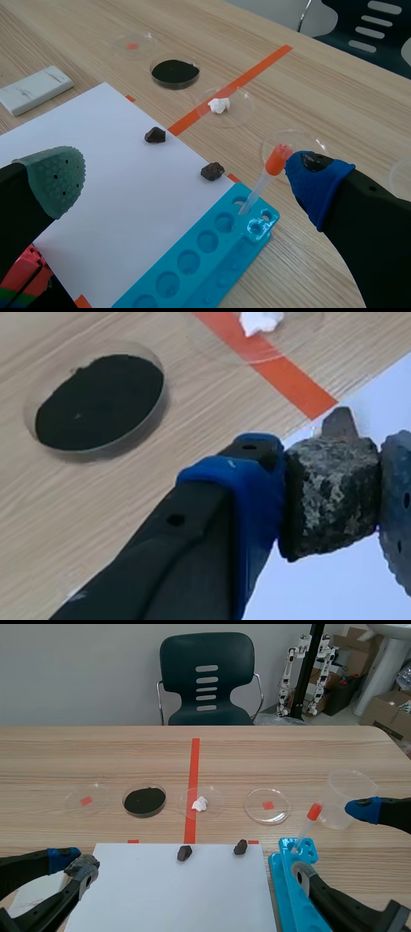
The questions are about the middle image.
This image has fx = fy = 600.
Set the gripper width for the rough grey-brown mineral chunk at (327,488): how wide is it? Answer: 2.3 cm.
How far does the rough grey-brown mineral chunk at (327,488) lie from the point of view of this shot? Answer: 13.7 cm.
